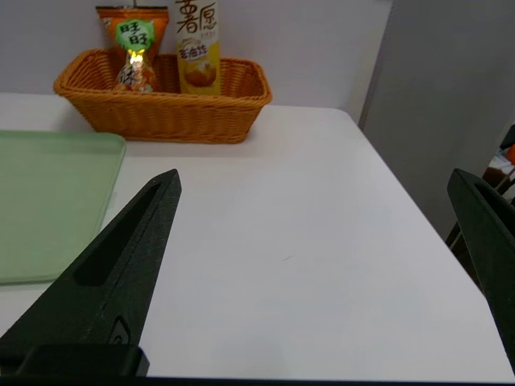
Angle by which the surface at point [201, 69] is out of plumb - 4 degrees
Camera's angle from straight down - 53 degrees
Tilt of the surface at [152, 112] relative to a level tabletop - 64 degrees
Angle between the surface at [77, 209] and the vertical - 90 degrees
